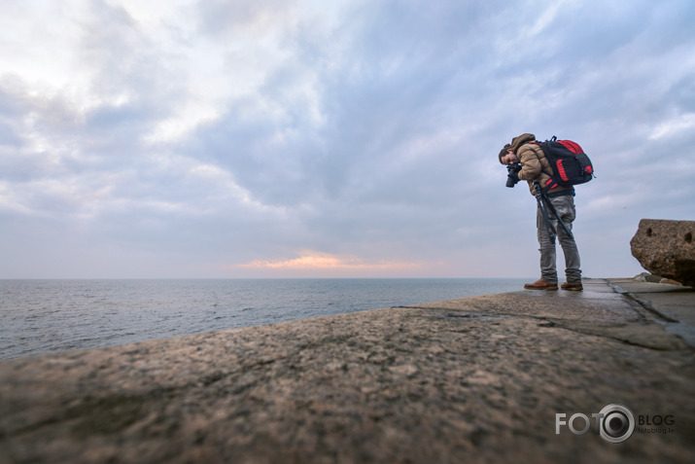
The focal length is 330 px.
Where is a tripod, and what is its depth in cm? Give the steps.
Position in the image: (545, 215)
Endpoints: (534, 181), (572, 238)
Size in pixels = sqrt((572 - 534)**2 + (238 - 181)**2) = 69 px
Real size ~ 72.4 cm
Depth = focal length * real size / size in pixels = 330 * 72.4 / 69 = 346.3 cm
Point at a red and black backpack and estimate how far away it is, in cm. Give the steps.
Position in the image: (566, 163)
Endpoints: (546, 140), (583, 183)
Size in pixels = sqrt((583 - 546)**2 + (183 - 140)**2) = 57 px
Real size ~ 57.3 cm
Depth = focal length * real size / size in pixels = 330 * 57.3 / 57 = 331.7 cm
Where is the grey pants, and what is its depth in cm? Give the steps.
Position in the image: (563, 238)
Endpoints: (556, 282), (557, 196)
Size in pixels = sqrt((557 - 556)**2 + (282 - 196)**2) = 86 px
Real size ~ 88.4 cm
Depth = focal length * real size / size in pixels = 330 * 88.4 / 86 = 339.2 cm
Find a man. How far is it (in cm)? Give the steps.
Position in the image: (561, 205)
Endpoints: (522, 135), (569, 289)
Size in pixels = sqrt((569 - 522)**2 + (289 - 135)**2) = 161 px
Real size ~ 169.8 cm
Depth = focal length * real size / size in pixels = 330 * 169.8 / 161 = 348.0 cm
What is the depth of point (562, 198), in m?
3.36
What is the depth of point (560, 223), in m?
3.35
